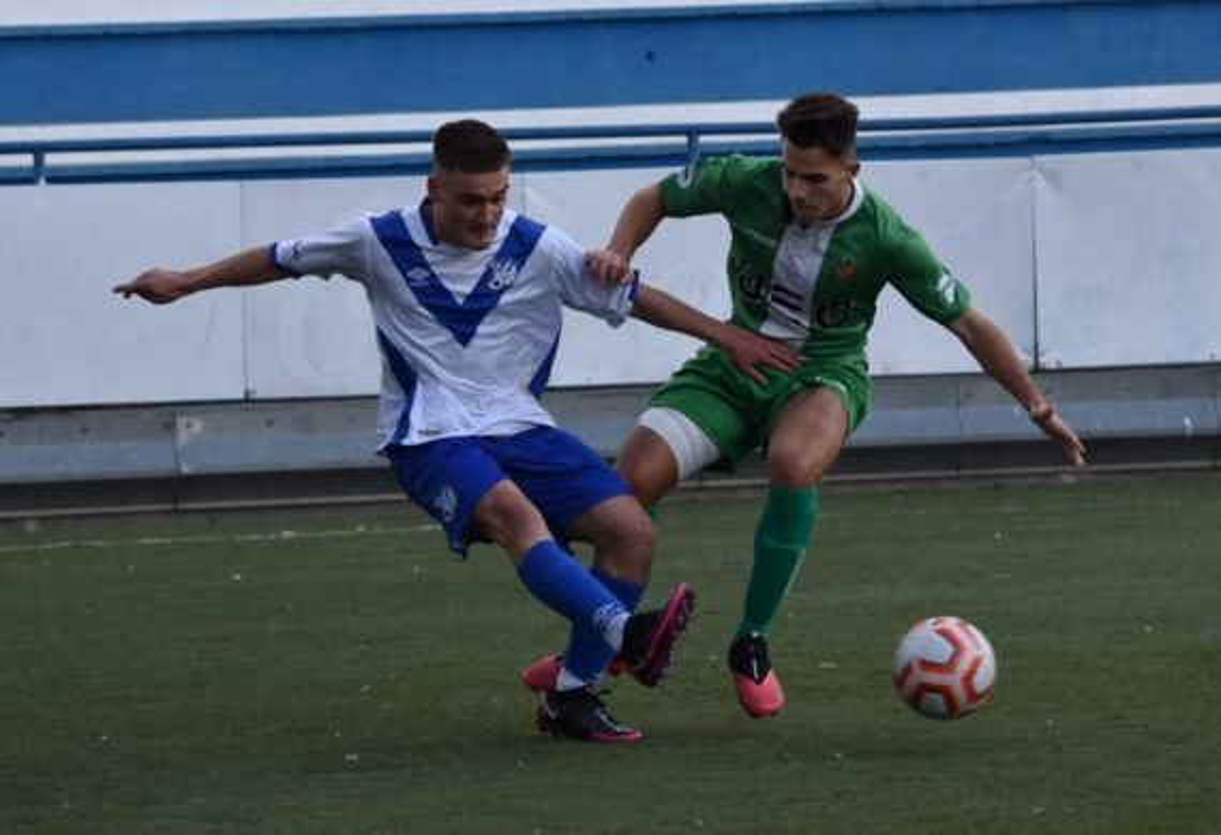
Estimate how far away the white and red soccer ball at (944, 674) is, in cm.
1458.6
